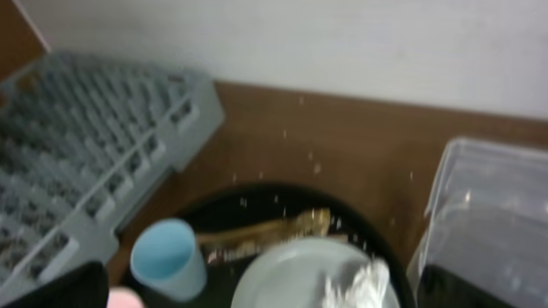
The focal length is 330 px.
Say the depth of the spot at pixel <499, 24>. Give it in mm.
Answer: 473 mm.
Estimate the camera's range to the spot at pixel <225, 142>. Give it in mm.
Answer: Depth: 609 mm.
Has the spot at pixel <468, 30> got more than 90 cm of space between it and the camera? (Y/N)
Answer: N.
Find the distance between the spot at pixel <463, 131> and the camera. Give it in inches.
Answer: 21.5 in from the camera.
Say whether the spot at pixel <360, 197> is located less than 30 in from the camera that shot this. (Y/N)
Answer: Y.
